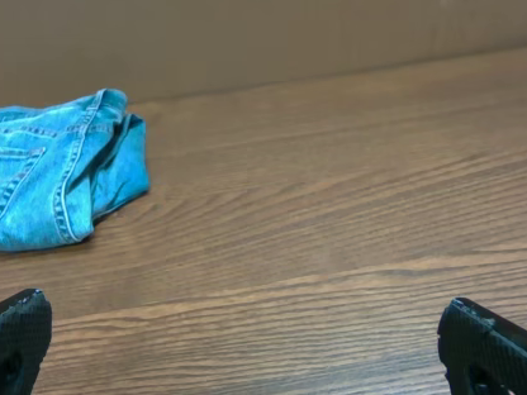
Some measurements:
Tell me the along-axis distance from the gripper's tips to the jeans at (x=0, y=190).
25.5cm
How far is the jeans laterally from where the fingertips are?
Left: 22.6cm
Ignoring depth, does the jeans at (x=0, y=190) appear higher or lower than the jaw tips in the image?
Higher
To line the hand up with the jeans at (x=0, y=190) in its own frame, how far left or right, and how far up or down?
Left: 22.6cm; down: 11.0cm
